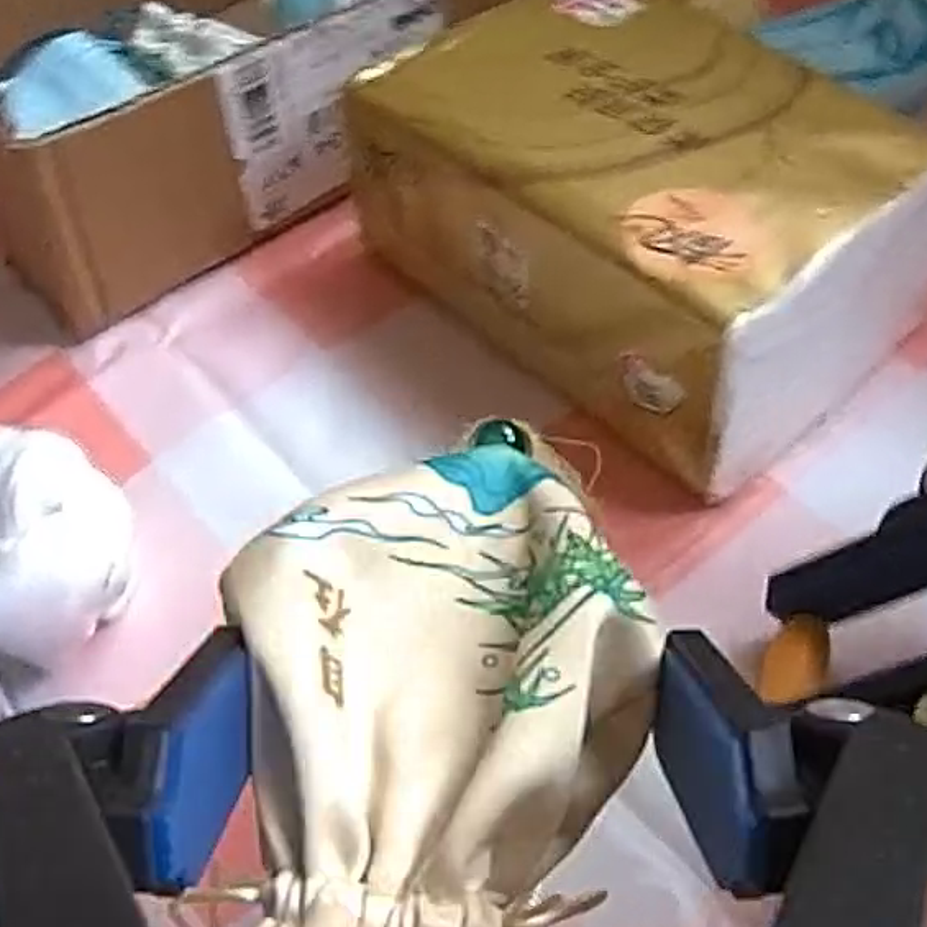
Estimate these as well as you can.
(1) How wide should I open the fingers to get around the gold tissue pack?
Solution: 5.6 inches
(2) Camera-to-white cloth near (x=51, y=555) range?
Solution: 9.6 inches
(3) Work out which of the cream drawstring pouch and the gold tissue pack is closer to the camera.
Solution: The cream drawstring pouch
